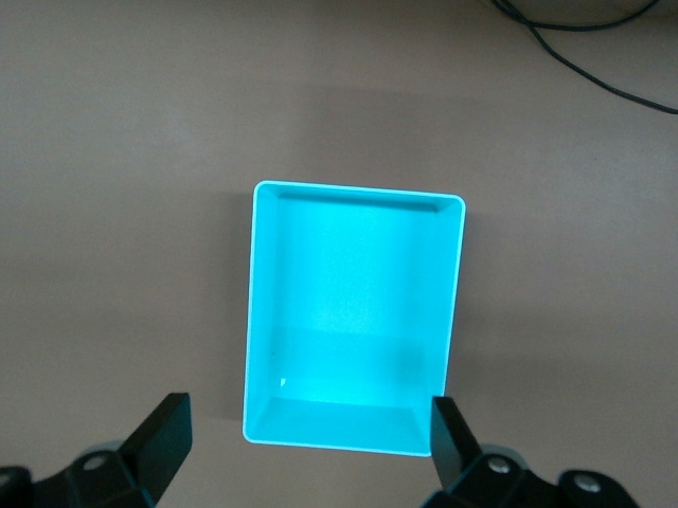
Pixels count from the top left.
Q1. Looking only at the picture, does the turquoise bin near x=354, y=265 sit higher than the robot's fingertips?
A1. Yep.

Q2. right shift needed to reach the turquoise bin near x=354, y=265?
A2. yep

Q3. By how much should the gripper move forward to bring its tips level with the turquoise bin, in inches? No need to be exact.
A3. Looking down the gripper's axis, the fingertips are behind the turquoise bin by 16 in.

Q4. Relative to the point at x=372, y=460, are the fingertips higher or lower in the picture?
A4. In the picture, the fingertips appear higher than the point at x=372, y=460.

